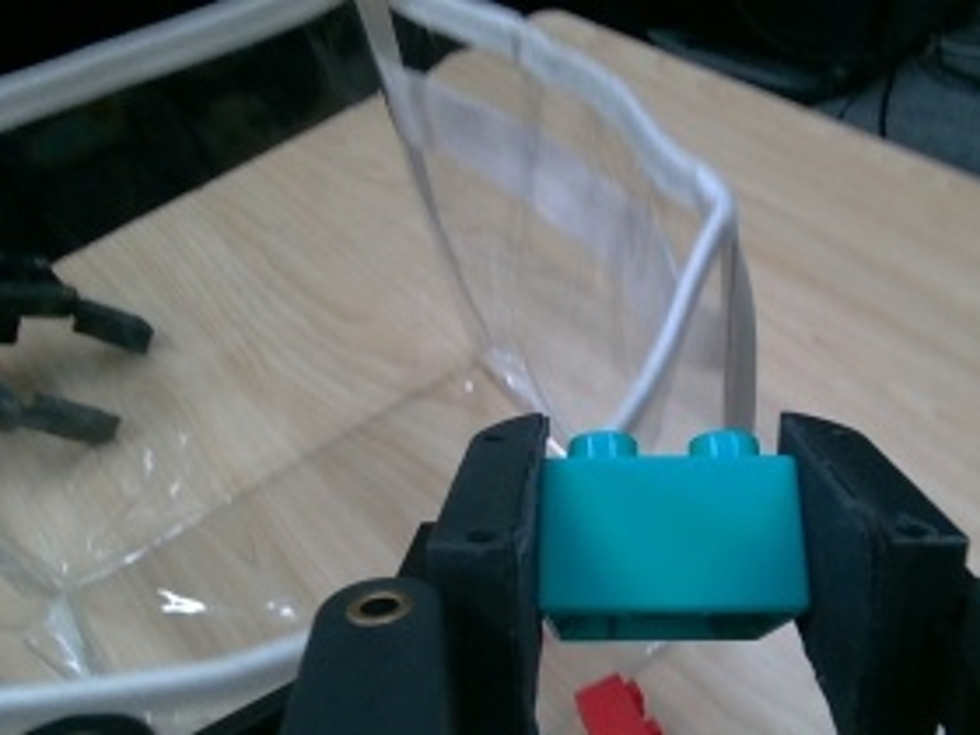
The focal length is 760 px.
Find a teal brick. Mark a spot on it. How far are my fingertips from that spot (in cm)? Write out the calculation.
Where the fingertips would meet: pixel (657, 464), depth ≈ 11.2 cm
Teal brick: pixel (670, 526), depth ≈ 9.1 cm
Ahead = object depth − fingertip depth = 9.1 − 11.2 = -2.1 cm
Right of the fingertips ≈ 0.0 cm
Down from the fingertips ≈ 0.6 cm
Straight-line distance = √(ahead² + right² + down²) = √((-2.1)² + 0.0² + 0.6²) = 2.2 cm
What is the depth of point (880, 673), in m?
0.07
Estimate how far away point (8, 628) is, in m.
0.35
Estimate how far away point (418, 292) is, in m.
0.47
